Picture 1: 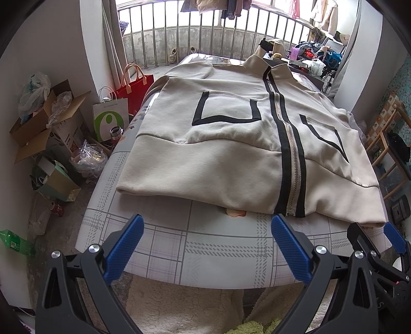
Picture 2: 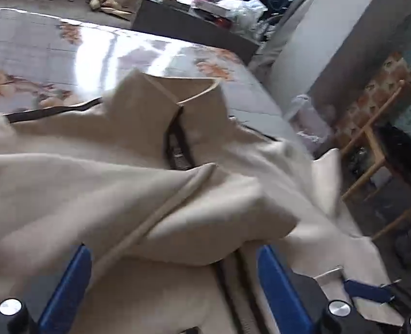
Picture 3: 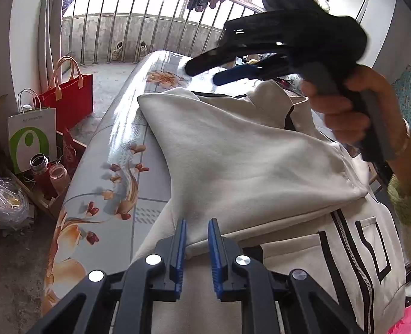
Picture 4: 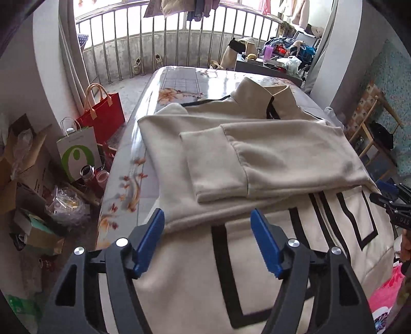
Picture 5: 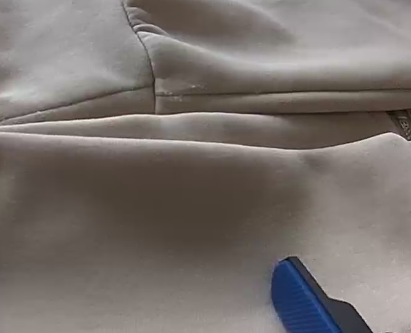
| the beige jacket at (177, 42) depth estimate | 14.3 centimeters |
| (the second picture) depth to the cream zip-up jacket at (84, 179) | 21.8 centimeters |
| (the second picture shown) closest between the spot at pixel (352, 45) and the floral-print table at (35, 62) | The floral-print table at (35, 62) |
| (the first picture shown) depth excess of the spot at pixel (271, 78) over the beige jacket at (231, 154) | 22.3 centimeters |
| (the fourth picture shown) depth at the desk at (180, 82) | 39.7 centimeters |
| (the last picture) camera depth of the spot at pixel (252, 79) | 14.5 centimeters |
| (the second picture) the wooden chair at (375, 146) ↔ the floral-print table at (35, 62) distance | 133.8 centimeters |
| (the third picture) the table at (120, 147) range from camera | 17.0 centimeters |
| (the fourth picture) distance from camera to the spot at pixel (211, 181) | 18.7 centimeters |
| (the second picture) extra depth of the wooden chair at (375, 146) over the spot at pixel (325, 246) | 86.5 centimeters |
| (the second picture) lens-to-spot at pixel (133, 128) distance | 32.6 centimeters |
